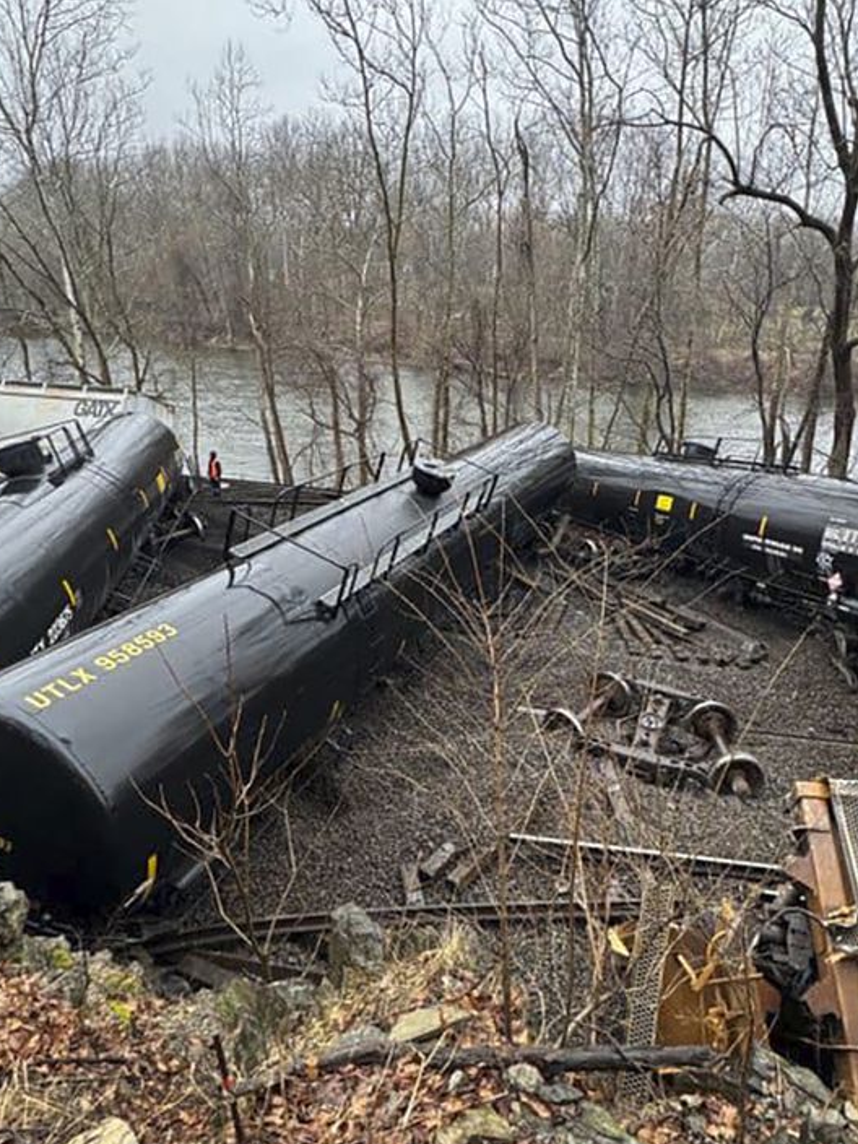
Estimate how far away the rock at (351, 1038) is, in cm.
396.7
